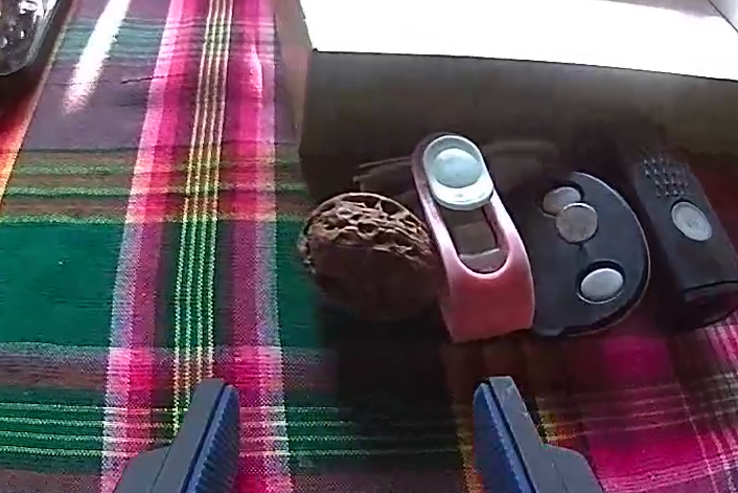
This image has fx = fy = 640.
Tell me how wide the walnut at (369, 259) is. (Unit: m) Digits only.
0.026
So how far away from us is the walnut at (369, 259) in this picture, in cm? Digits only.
13.3
